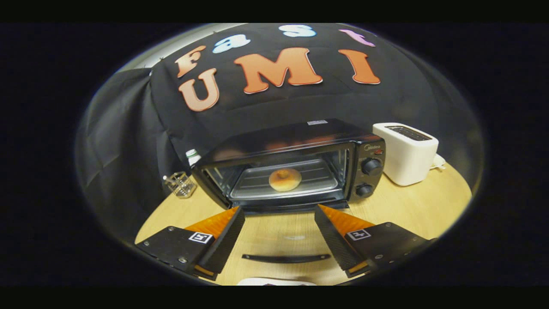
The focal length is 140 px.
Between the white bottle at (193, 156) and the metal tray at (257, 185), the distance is 24.9 centimeters.
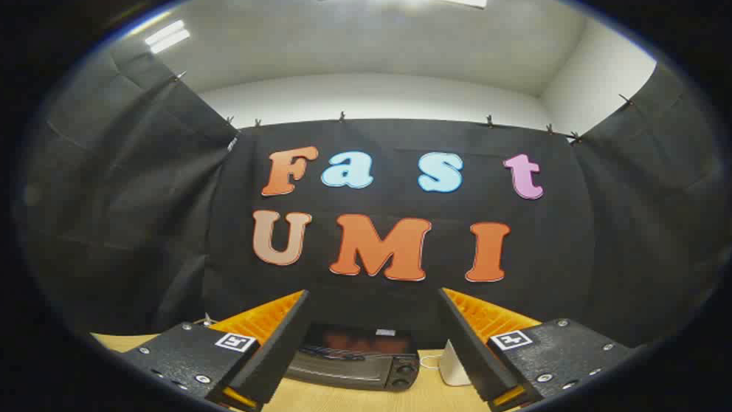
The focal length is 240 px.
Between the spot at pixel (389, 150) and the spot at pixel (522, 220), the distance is 65.6 centimeters.
